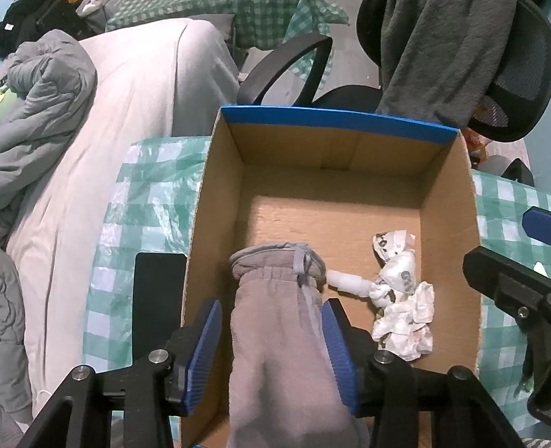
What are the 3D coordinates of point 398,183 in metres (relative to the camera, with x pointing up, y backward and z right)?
(0.050, -0.305, 0.149)

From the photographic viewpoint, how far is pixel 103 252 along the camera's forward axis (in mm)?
309

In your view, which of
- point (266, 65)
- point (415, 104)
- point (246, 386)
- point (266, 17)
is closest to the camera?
point (246, 386)

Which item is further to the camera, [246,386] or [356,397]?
[246,386]

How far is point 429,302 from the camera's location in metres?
0.235

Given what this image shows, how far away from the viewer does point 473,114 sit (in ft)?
1.495

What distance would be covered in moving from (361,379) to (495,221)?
0.356 meters

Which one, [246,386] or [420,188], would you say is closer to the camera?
[246,386]

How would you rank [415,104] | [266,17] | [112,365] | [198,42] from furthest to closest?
1. [266,17]
2. [198,42]
3. [415,104]
4. [112,365]

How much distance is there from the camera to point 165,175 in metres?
0.335

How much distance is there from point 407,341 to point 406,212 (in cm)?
14.8

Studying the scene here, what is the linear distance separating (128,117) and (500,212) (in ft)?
2.975

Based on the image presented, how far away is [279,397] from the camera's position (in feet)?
0.566

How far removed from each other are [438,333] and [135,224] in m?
0.372

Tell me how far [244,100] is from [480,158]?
82.2 cm

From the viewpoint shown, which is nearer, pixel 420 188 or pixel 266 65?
pixel 420 188

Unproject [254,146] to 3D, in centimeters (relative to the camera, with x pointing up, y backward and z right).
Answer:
(8.3, -28.1, -2.2)

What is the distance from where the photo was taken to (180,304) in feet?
0.933

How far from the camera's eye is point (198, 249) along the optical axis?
0.673 feet

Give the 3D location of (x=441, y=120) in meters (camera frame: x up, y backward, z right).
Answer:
(0.244, -0.518, 0.389)

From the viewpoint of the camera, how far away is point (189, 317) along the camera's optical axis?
18.6 centimetres

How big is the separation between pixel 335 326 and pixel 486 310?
0.999 ft

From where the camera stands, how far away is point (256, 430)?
0.504 ft
